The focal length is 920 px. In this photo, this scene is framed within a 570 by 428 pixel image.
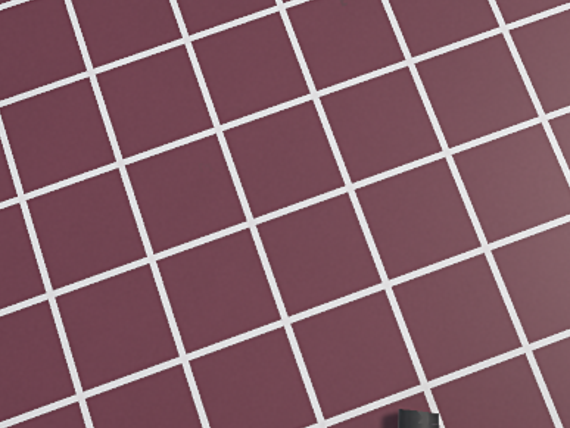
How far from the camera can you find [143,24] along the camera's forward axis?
16.3 cm

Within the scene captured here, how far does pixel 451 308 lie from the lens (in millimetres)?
148

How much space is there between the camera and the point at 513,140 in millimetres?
153

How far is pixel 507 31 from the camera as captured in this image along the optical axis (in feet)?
0.517

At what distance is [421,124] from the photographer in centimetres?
15.5

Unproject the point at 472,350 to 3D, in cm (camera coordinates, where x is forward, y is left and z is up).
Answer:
(14.6, -3.0, -2.2)

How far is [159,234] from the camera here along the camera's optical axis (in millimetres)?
154

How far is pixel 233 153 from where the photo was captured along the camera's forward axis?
156mm

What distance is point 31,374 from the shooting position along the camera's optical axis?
15.1 cm

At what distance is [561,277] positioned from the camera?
0.484 feet
